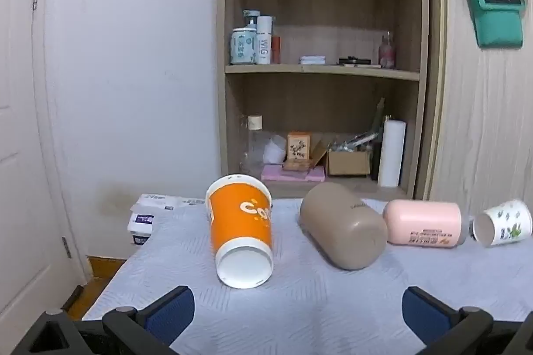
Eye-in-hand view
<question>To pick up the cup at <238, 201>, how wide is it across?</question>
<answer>approx. 67 mm</answer>
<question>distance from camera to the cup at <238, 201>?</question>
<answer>approx. 377 mm</answer>
